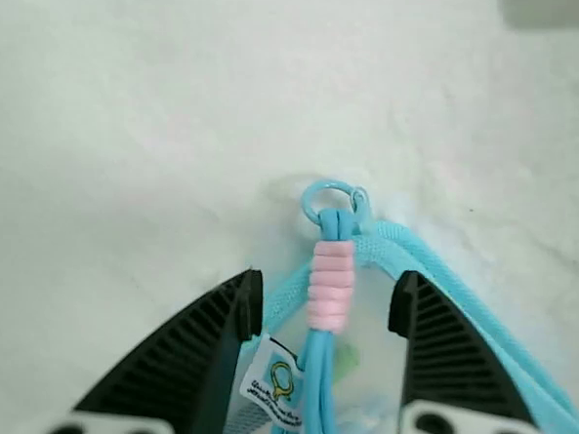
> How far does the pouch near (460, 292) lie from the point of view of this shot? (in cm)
16.9 cm
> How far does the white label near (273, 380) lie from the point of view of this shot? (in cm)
15.7 cm
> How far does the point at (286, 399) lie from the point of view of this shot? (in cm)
15.6 cm
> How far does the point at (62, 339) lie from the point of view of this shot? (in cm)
20.9 cm
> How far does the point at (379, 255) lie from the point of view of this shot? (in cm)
16.7 cm
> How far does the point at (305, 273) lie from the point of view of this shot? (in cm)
17.7 cm
